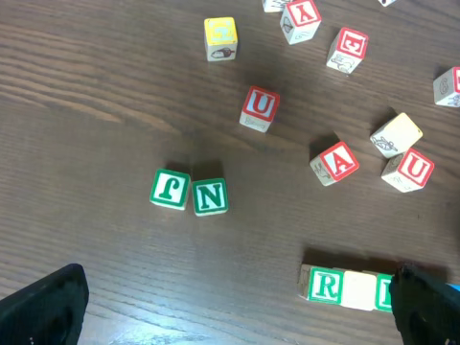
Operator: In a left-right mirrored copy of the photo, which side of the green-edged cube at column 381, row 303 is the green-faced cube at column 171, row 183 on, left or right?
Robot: right
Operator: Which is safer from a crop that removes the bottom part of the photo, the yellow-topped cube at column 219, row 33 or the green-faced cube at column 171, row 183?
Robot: the yellow-topped cube
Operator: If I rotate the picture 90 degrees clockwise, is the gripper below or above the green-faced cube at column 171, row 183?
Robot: below
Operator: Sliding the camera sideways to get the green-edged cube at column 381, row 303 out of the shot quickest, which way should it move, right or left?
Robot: left
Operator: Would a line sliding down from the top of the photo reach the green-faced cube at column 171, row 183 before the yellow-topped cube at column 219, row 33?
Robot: no
